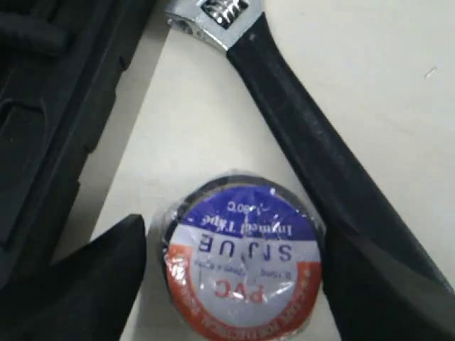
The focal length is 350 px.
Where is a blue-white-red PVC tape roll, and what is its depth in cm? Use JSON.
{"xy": [242, 259], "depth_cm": 10.4}
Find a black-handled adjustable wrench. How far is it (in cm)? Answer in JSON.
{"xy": [306, 136], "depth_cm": 13.3}
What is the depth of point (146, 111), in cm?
14.7
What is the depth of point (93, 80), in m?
0.120
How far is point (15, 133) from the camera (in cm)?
13.0
